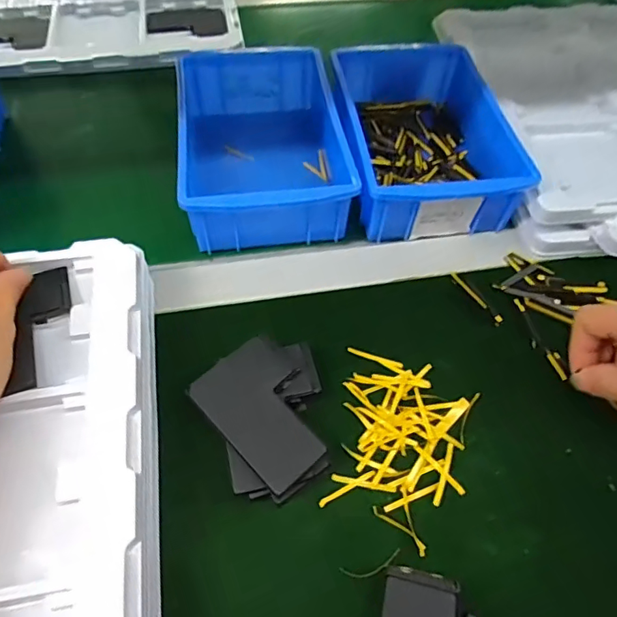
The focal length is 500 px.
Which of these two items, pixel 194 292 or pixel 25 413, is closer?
pixel 25 413

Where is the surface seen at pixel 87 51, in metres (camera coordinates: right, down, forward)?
(-0.242, -0.281, 0.545)

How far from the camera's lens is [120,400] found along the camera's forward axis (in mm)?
282

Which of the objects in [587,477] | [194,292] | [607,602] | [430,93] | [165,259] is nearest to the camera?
[607,602]

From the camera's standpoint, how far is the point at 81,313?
317 millimetres

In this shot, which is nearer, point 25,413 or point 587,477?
point 25,413

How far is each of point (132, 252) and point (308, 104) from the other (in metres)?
0.263

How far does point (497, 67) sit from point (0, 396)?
1.843 ft

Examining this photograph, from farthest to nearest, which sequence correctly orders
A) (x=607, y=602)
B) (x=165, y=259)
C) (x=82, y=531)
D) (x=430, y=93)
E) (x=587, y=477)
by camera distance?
(x=430, y=93) > (x=165, y=259) > (x=587, y=477) > (x=607, y=602) > (x=82, y=531)

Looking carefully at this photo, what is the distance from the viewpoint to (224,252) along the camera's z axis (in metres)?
0.407

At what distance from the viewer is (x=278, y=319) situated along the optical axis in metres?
0.441

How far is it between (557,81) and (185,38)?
1.356 ft

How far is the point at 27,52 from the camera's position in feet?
1.771

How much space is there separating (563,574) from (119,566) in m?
0.238

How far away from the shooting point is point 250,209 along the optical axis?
0.375 metres

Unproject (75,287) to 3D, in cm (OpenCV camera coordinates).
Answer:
(-15.6, -1.4, 33.4)

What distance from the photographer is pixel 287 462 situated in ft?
0.949

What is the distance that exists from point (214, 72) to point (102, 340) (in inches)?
11.84

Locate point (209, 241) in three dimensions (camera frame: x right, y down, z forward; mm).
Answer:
(-78, -52, 389)

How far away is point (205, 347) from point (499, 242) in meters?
0.266

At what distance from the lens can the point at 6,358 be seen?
11.04 inches

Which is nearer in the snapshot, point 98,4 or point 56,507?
point 56,507

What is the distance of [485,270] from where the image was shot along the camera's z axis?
406mm
